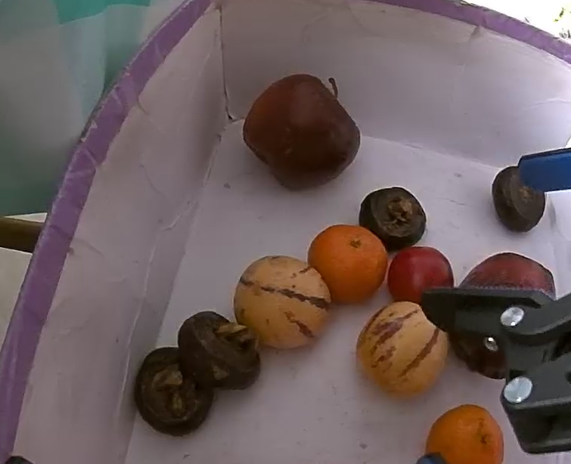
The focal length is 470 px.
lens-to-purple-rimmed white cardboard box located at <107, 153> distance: 0.176 meters
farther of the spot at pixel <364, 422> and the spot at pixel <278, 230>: The spot at pixel <278, 230>
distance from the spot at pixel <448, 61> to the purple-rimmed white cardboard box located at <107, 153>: 0.217 meters
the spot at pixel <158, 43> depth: 0.202 meters
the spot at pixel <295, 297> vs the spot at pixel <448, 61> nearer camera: The spot at pixel <295, 297>
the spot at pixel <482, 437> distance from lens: 0.187 meters
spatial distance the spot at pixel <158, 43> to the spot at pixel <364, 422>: 0.211 meters
